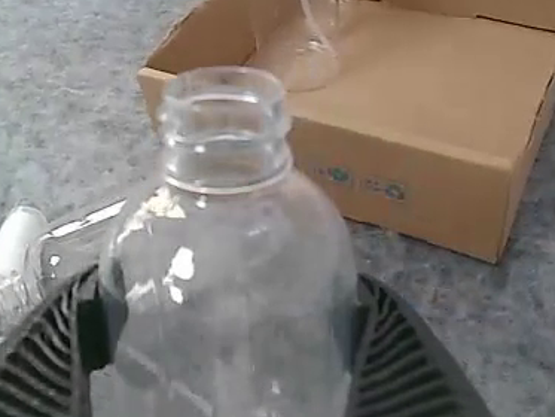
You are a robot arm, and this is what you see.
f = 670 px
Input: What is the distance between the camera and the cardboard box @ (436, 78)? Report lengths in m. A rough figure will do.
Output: The cardboard box @ (436, 78) sits about 0.33 meters away.
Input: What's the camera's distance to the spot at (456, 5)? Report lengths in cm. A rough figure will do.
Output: It's roughly 35 centimeters from the lens.
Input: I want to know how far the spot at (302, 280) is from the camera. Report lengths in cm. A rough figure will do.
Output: It's roughly 12 centimeters from the lens.
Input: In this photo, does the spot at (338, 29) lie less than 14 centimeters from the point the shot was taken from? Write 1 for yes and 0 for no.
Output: 0
